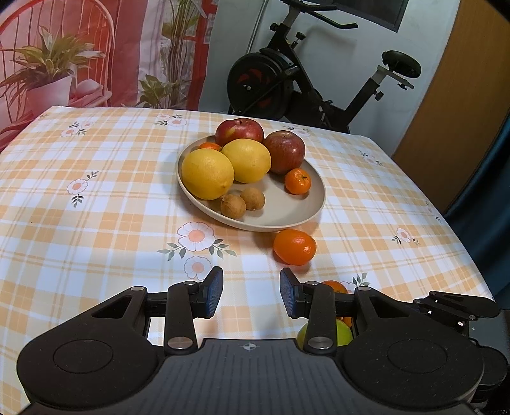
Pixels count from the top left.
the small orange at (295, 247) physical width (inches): 1.7
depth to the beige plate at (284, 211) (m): 0.296
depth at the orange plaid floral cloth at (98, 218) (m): 0.227
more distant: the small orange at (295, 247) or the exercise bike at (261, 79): exercise bike
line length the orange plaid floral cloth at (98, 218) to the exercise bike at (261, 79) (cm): 130.9
